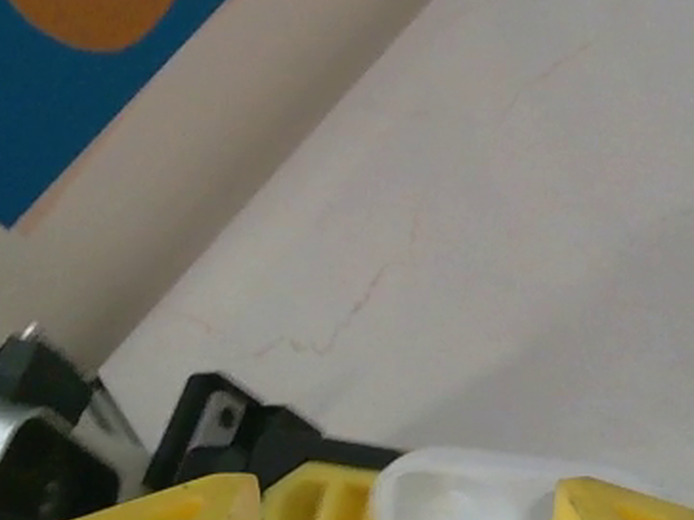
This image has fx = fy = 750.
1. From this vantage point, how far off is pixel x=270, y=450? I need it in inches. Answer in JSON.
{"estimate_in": 7.2}
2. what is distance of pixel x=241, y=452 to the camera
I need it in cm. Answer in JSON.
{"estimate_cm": 18.5}
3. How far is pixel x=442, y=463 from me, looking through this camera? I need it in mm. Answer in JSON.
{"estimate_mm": 146}
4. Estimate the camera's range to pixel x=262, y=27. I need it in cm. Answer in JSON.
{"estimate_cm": 72.0}
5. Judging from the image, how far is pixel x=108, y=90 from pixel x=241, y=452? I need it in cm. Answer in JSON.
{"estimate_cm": 54.5}
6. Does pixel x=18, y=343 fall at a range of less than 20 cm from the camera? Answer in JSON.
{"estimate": true}
